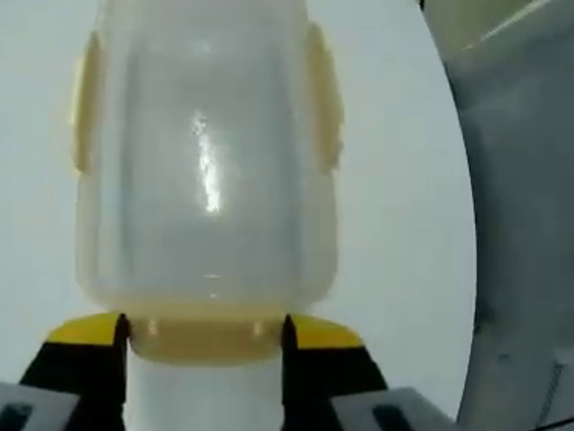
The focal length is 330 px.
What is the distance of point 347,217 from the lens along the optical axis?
0.701 feet

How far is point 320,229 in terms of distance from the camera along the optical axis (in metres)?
0.209

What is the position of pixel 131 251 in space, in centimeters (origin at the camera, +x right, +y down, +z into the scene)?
(-9.2, 2.4, 18.0)

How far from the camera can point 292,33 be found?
0.203 metres

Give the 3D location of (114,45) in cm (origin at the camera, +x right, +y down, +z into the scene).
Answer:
(-11.1, -11.3, 17.3)

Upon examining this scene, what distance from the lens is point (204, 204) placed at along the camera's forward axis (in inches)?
7.45

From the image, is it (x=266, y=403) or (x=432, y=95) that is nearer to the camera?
(x=266, y=403)

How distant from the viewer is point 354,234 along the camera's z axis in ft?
0.701

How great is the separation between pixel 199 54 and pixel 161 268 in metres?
0.138

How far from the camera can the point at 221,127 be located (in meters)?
0.193

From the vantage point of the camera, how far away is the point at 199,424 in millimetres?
185

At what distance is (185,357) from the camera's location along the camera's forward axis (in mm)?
117

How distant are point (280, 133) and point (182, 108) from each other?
0.063 meters

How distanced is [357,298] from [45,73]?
276 mm

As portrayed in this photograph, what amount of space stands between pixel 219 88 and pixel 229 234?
3.56 inches

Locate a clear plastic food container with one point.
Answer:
(204, 145)

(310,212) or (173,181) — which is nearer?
(173,181)

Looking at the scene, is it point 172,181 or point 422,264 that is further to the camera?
point 422,264
